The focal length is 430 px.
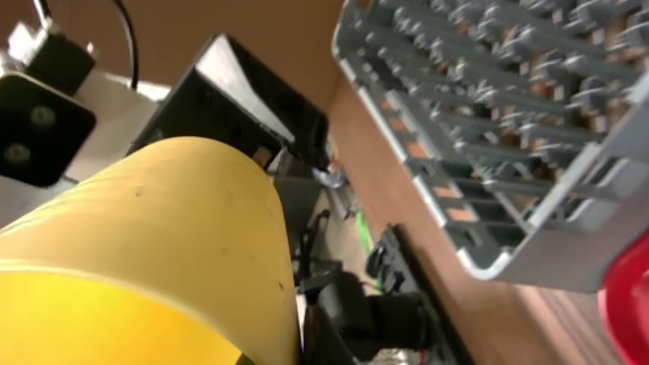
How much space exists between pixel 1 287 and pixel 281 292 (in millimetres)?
64

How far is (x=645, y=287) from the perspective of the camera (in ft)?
1.05

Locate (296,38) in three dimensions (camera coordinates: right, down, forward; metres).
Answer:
(-0.055, -0.278, 0.809)

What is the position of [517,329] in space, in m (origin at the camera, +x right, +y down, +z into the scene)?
(0.184, 0.140, 0.423)

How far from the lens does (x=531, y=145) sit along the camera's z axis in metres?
0.42

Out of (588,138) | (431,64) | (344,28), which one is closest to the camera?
(588,138)

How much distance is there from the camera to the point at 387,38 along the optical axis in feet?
2.01

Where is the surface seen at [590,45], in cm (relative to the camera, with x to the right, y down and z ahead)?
(21.7, -11.3, 35.7)

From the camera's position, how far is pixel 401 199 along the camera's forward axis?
63.6 centimetres

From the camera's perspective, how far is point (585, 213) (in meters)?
0.29

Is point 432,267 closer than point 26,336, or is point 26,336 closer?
point 26,336

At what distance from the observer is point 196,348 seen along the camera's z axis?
0.12 meters

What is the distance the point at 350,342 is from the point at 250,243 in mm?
375

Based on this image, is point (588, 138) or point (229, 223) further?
point (588, 138)

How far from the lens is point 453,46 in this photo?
1.445 ft

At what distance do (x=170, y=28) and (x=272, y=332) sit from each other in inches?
30.74

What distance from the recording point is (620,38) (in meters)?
0.35

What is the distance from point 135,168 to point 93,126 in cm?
9.0

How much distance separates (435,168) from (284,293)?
1.246 ft

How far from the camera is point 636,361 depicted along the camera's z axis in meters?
0.31

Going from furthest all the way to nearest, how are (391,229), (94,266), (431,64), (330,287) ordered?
1. (391,229)
2. (431,64)
3. (330,287)
4. (94,266)

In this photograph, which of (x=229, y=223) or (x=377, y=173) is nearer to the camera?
(x=229, y=223)

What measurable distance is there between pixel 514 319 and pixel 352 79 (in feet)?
1.21
